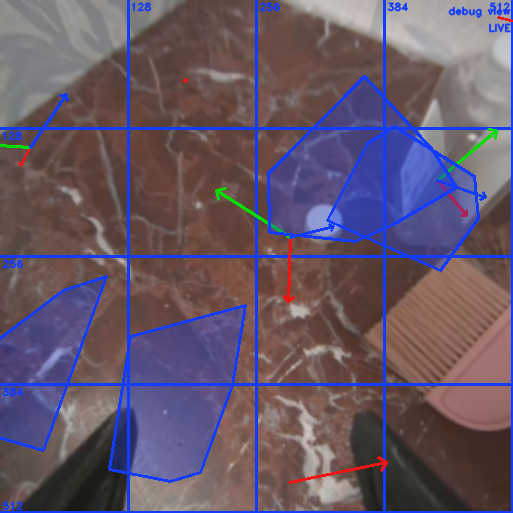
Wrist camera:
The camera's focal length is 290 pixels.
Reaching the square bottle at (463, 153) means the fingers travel 152 millimetres right, 59 millimetres up and 147 millimetres forward.
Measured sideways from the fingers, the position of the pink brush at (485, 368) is 204 millimetres right.
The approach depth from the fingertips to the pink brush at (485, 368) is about 119 millimetres.
